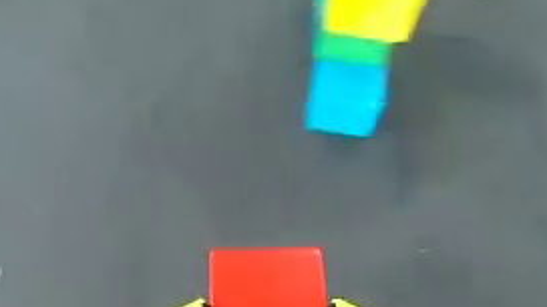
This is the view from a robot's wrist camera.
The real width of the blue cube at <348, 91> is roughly 34 millimetres.
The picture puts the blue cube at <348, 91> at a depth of 182 millimetres.
